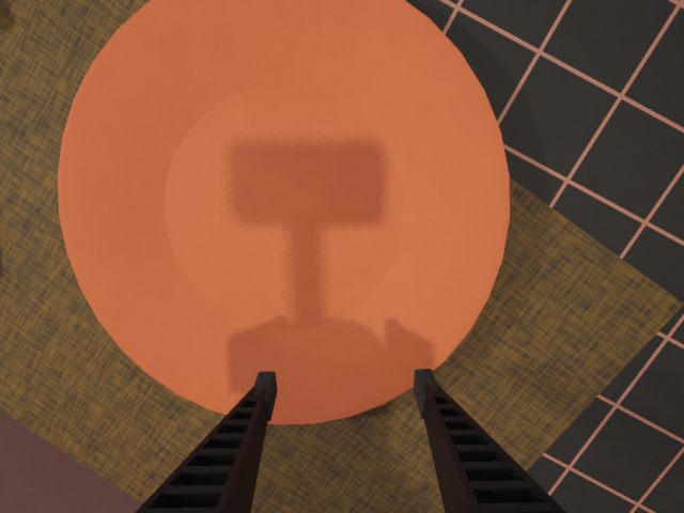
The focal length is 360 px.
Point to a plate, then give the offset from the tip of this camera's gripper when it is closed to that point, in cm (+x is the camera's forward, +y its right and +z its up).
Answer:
[283, 199], offset (7.4, -3.6, 8.1)

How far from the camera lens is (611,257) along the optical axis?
205mm

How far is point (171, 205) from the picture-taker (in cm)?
21.6

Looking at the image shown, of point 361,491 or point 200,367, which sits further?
point 361,491

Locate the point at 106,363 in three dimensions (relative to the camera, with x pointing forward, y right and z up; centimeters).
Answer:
(24.1, -16.0, -7.3)

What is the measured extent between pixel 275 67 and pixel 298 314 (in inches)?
5.63

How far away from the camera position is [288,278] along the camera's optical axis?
218 mm

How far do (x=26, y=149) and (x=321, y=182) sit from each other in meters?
0.187

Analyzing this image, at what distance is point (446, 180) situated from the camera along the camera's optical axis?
194 mm

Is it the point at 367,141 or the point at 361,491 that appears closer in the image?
the point at 367,141

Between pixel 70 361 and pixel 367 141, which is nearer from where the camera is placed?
pixel 367 141

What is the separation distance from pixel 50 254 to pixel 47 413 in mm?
115

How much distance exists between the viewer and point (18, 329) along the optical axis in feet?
0.796

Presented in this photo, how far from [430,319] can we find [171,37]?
208 millimetres

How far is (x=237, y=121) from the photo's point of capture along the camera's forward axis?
0.205 meters

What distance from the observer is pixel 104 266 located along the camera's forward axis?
0.697ft

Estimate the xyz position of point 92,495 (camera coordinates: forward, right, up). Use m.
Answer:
(0.500, -0.351, -0.336)

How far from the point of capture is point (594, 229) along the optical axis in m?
0.204
